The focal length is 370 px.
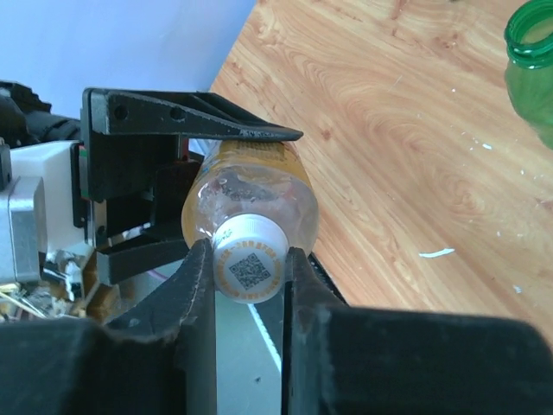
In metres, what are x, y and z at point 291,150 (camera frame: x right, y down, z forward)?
(0.009, -0.036, 0.233)

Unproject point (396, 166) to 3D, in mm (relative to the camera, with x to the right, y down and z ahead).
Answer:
(128, -44, 399)

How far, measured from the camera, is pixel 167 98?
220mm

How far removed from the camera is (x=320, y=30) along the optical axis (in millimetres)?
528

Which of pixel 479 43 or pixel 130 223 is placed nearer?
pixel 130 223

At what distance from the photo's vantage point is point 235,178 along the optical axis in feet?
0.547

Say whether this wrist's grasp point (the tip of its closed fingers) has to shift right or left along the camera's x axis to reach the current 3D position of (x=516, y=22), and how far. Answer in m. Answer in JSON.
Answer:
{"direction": "right", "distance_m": 0.130}

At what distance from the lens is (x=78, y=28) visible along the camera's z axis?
0.604m

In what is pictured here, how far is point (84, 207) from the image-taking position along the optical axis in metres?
0.208

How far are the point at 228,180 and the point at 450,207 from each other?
26.0 centimetres

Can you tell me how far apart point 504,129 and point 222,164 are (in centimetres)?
27.5

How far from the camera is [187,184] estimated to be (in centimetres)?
26.7

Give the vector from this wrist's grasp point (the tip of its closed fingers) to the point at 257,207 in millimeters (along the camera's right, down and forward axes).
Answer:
(0, -17, 10)

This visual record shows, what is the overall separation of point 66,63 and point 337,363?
2.458ft

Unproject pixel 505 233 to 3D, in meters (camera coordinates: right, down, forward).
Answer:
(0.191, 0.021, 0.312)

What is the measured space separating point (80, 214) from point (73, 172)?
0.082ft

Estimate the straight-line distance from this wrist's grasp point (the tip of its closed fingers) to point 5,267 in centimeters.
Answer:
10.8

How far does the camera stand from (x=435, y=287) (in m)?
0.346

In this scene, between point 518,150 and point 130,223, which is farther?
point 518,150

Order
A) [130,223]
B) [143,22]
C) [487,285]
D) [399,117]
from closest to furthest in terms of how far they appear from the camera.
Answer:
[130,223] → [487,285] → [399,117] → [143,22]

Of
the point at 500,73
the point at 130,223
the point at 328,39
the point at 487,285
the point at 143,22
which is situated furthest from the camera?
the point at 143,22

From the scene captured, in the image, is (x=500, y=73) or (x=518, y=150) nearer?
(x=518, y=150)

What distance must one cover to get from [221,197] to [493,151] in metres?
0.276

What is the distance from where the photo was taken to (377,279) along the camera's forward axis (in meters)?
0.392

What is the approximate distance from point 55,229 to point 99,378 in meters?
0.195

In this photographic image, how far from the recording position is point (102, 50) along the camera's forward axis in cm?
64.0

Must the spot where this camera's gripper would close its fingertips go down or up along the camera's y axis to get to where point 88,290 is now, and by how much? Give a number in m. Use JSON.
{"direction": "down", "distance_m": 0.195}
